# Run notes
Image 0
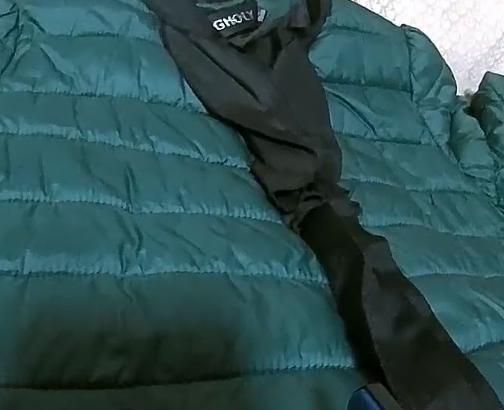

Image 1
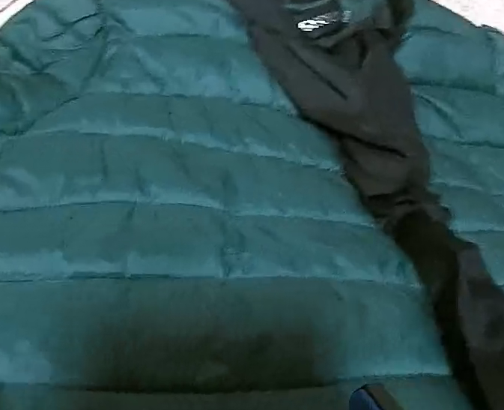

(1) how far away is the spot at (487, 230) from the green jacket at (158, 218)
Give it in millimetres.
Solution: 185 mm
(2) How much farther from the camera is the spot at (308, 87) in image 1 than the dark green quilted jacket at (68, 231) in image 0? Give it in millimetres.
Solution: 125 mm
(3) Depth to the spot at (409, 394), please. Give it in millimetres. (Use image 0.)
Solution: 153 mm
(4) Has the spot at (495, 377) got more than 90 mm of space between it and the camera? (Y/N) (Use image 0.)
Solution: Y
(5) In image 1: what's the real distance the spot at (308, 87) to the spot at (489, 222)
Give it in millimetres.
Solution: 142 mm
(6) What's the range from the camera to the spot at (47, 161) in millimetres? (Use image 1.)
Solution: 199 mm
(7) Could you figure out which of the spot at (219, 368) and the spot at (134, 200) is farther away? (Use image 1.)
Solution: The spot at (134, 200)
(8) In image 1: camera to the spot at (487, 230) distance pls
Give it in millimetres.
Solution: 243 mm
